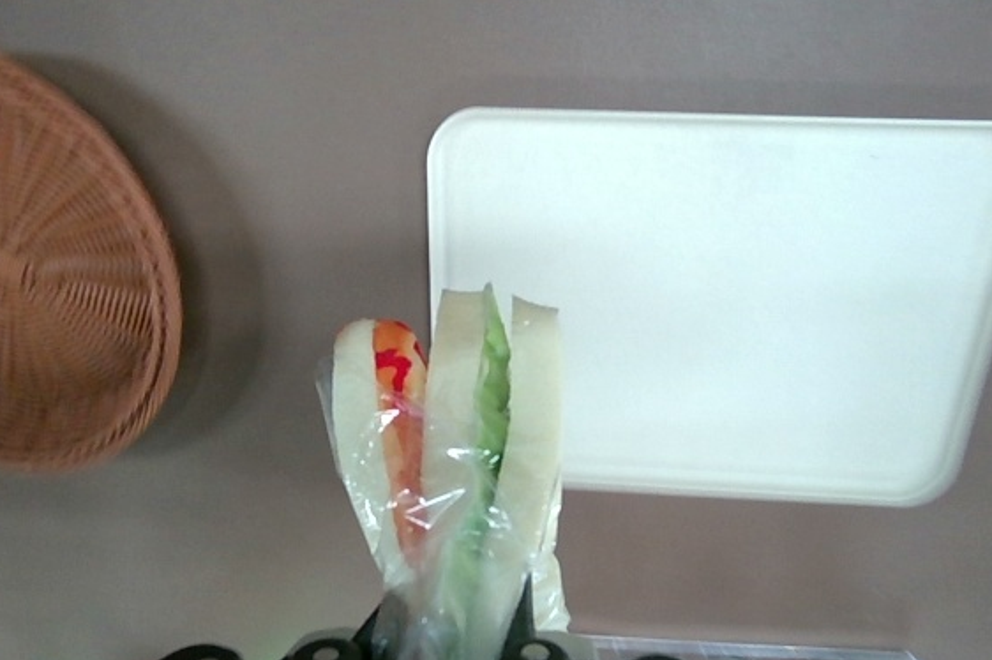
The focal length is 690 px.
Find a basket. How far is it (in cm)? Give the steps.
Position in the image: (62, 274)
Endpoints: (64, 96), (64, 468)
Size in the image = 468 - 96 = 372 px
Real size ≈ 25.3 cm
Depth = focal length × real size / size in the image = 690 × 25.3 / 372 = 46.9 cm
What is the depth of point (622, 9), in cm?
40.4
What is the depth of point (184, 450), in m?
0.538
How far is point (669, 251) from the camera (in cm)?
45.0
